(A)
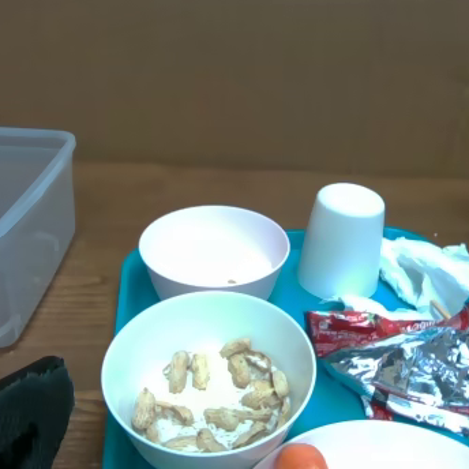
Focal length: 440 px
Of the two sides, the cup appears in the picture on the right.
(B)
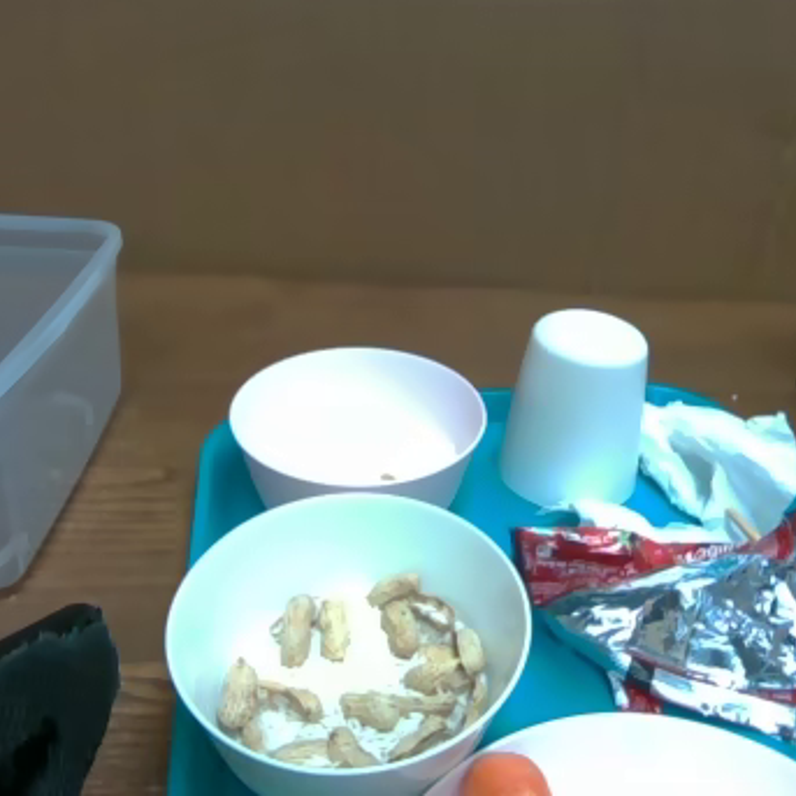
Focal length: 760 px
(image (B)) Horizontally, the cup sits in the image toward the right.
